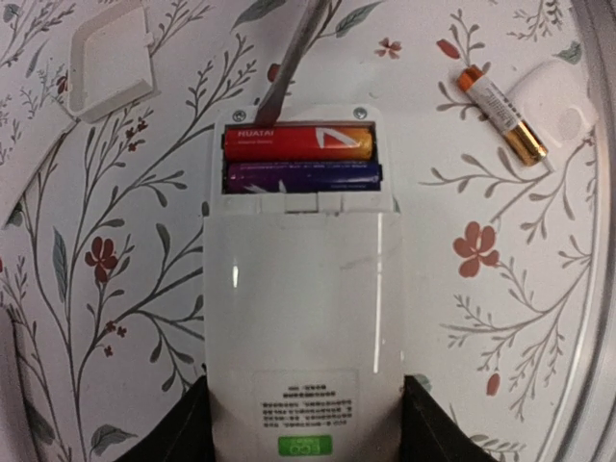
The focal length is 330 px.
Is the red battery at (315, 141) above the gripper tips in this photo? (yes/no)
Yes.

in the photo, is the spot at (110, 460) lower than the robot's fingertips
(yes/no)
Yes.

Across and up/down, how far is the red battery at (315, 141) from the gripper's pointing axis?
You'd move 2 mm to the right and 70 mm up.

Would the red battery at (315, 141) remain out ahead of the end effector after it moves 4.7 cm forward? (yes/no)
No.

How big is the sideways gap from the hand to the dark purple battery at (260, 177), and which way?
13 mm to the left, more or less.

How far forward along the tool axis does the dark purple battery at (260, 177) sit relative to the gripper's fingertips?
Approx. 24 mm.

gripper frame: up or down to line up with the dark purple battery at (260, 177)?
It's up.

